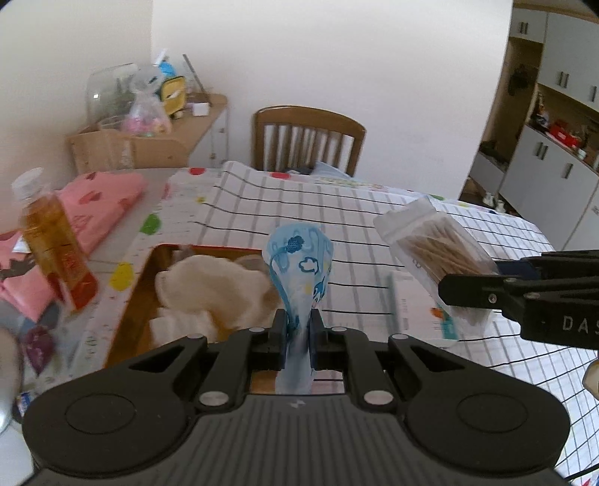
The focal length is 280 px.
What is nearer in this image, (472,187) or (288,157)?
(288,157)

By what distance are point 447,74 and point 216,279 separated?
1.36 m

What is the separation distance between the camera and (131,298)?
254 mm

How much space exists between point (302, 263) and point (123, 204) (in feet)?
1.48

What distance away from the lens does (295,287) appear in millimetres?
138

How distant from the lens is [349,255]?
440mm

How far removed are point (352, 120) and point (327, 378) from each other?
100.2 centimetres

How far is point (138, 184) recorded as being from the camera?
483mm

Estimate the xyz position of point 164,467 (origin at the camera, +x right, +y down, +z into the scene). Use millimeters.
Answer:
(-25, 41, 36)

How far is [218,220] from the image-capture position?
46.0cm

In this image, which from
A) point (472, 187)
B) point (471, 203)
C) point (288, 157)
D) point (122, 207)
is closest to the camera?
point (122, 207)

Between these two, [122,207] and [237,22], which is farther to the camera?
[237,22]

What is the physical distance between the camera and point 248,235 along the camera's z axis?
1.465 ft

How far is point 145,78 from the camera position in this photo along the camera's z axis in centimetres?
47.7

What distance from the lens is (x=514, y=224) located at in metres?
0.62

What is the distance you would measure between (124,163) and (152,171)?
8.6 cm

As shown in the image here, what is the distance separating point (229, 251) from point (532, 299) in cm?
30.4

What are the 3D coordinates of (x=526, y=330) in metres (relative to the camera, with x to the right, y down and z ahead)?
(0.104, 0.037, 0.091)

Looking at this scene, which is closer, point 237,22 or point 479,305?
point 479,305

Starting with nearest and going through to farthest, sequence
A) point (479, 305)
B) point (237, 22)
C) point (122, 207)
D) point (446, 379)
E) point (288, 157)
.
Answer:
1. point (446, 379)
2. point (479, 305)
3. point (122, 207)
4. point (237, 22)
5. point (288, 157)

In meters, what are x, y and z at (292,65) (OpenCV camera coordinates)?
(-0.018, -0.763, 0.986)

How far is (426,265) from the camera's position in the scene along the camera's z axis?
0.556 ft

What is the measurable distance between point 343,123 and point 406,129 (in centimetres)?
38.0
